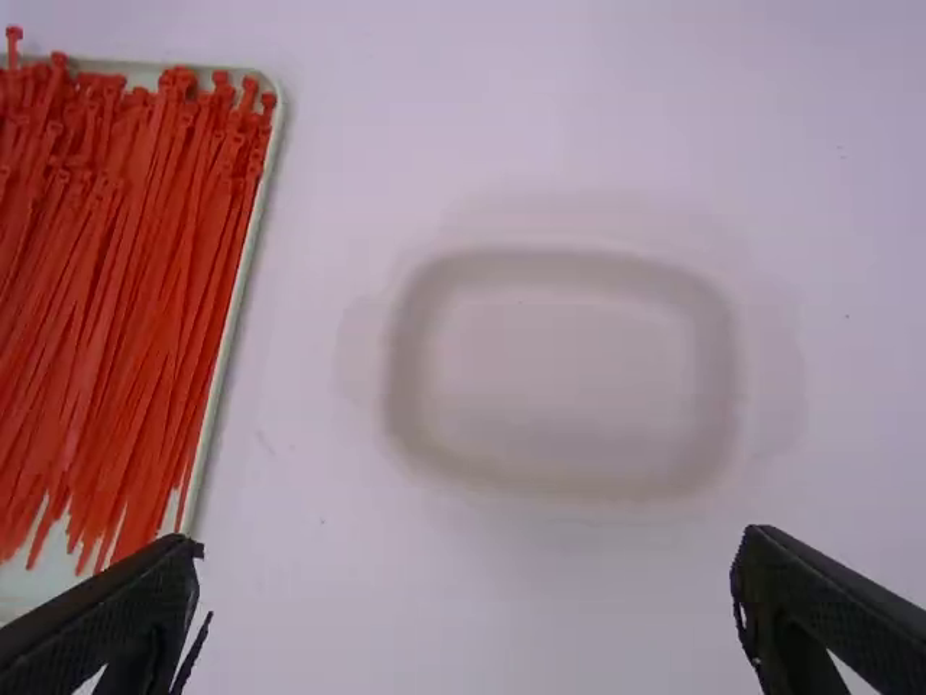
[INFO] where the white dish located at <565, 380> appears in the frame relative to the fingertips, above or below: Above.
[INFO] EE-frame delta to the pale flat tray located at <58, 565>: Left by 25 centimetres, down by 19 centimetres, forward by 18 centimetres.
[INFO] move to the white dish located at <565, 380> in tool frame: Right by 6 centimetres, down by 8 centimetres, forward by 22 centimetres.
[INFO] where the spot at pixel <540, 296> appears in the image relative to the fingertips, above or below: Above.
